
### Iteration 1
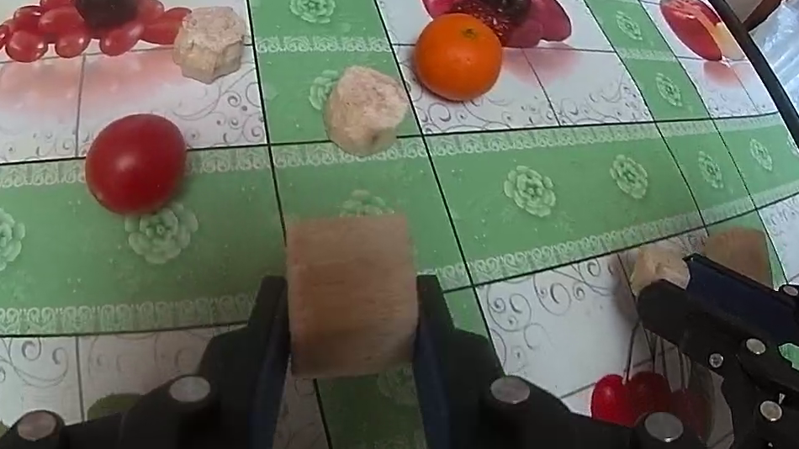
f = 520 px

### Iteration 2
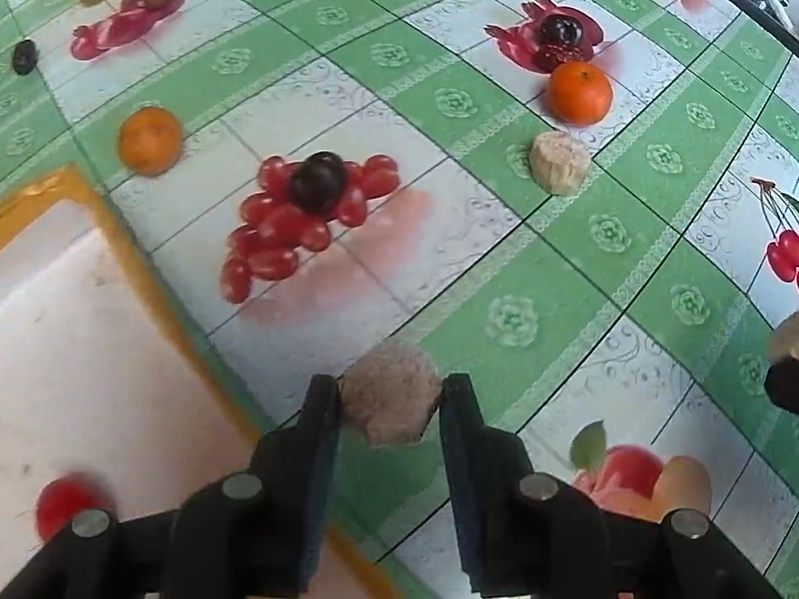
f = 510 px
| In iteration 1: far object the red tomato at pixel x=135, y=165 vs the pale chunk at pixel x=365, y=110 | the pale chunk |
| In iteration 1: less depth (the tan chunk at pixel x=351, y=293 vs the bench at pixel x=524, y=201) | the tan chunk |
